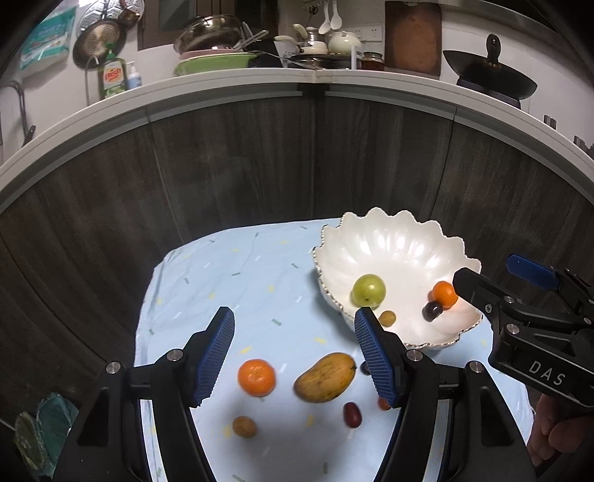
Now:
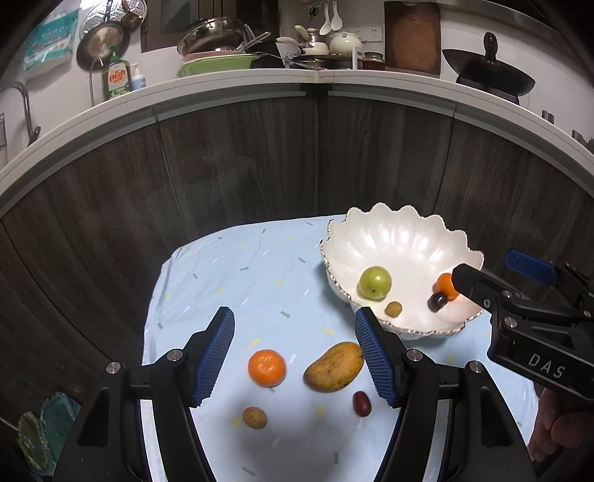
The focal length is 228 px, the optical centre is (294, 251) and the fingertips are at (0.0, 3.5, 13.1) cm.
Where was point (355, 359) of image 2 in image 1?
[346, 371]
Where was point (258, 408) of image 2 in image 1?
[247, 418]
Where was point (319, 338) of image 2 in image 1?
[310, 347]
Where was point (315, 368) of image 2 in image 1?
[305, 379]
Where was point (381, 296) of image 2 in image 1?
[374, 304]
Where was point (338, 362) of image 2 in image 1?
[329, 373]
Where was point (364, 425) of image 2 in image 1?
[355, 436]
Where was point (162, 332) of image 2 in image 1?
[153, 337]
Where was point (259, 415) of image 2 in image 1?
[248, 425]
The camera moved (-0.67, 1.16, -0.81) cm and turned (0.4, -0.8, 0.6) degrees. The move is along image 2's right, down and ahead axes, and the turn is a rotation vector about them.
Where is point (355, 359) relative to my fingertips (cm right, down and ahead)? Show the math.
Match in image 1: (346, 371)
Lens distortion: too large to triangulate
Depth ≈ 23.0 cm
Right of the camera ≈ 6.9 cm
Down from the camera ≈ 12.2 cm
From the fingertips = (right, down, depth) − fingertips = (6.9, 12.2, 23.0) − (0.0, 3.5, 13.1) = (6.9, 8.7, 9.9) cm
Between the fingers? no
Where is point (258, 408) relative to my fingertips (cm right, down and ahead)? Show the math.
Match in image 1: (247, 418)
Lens distortion: too large to triangulate
Depth ≈ 20.2 cm
Right of the camera ≈ -3.9 cm
Down from the camera ≈ 17.0 cm
From the fingertips = (right, down, depth) − fingertips = (-3.9, 17.0, 20.2) − (0.0, 3.5, 13.1) = (-3.9, 13.5, 7.1) cm
Between the fingers? no
